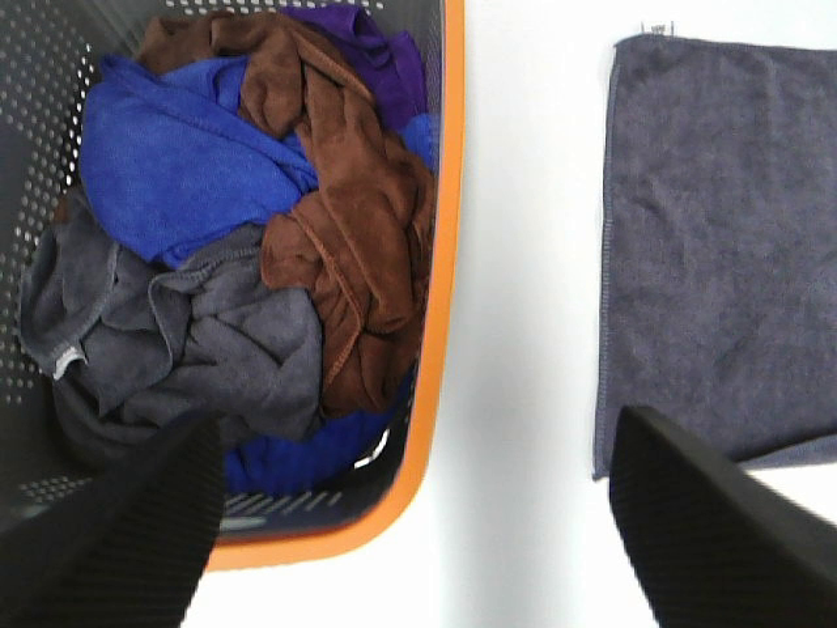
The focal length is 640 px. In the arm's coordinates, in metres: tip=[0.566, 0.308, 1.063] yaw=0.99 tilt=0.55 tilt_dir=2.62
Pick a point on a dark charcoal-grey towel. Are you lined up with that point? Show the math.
Dark charcoal-grey towel: pixel (719, 264)
Spot straight below the gripper: (419, 429)
Gap right in the picture ≈ 0.216 m
Gap up in the picture ≈ 0.113 m
Picture right, in the arm's axes = (cos(yaw), sin(yaw)) = (cos(0.99), sin(0.99)) = (0.549, 0.836)
Picture up, in the arm's axes = (-sin(yaw), cos(yaw)) = (-0.836, 0.549)
Move = gap right * picture right + gap up * picture up = 0.216 * (0.549, 0.836) + 0.113 * (-0.836, 0.549) = (0.024, 0.243) m
Goal = tip + move = (0.566, 0.308) + (0.024, 0.243) = (0.590, 0.551) m
Length of the move = sqrt(0.024^2 + 0.243^2) = 0.244 m
Lined up (within 0.02 m)? 0.244 >= 0.02, so no
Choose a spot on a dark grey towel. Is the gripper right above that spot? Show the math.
Dark grey towel: pixel (196, 336)
Spot straight below the gripper: (419, 429)
Gap right in the picture ≈ -0.135 m
Gap up in the picture ≈ 0.049 m
Picture right, in the arm's axes = (cos(yaw), sin(yaw)) = (cos(0.99), sin(0.99)) = (0.549, 0.836)
Picture up, in the arm's axes = (-sin(yaw), cos(yaw)) = (-0.836, 0.549)
Move = gap right * picture right + gap up * picture up = -0.135 * (0.549, 0.836) + 0.049 * (-0.836, 0.549) = (-0.115, -0.086) m
Goal = tip + move = (0.566, 0.308) + (-0.115, -0.086) = (0.451, 0.222) m
Length of the move = sqrt((-0.115)^2 + (-0.086)^2) = 0.144 m
Lined up (within 0.02 m)? 0.144 >= 0.02, so no
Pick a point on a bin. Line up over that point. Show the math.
Bin: pixel (54, 39)
Spot straight below the gripper: (419, 429)
Gap right in the picture ≈ -0.234 m
Gap up in the picture ≈ 0.234 m
Picture right, in the arm's axes = (cos(yaw), sin(yaw)) = (cos(0.99), sin(0.99)) = (0.549, 0.836)
Picture up, in the arm's axes = (-sin(yaw), cos(yaw)) = (-0.836, 0.549)
Move = gap right * picture right + gap up * picture up = -0.234 * (0.549, 0.836) + 0.234 * (-0.836, 0.549) = (-0.324, -0.067) m
Goal = tip + move = (0.566, 0.308) + (-0.324, -0.067) = (0.242, 0.241) m
Length of the move = sqrt((-0.324)^2 + (-0.067)^2) = 0.331 m
Lined up before the move (within 0.02 m)? 0.331 >= 0.02, so no
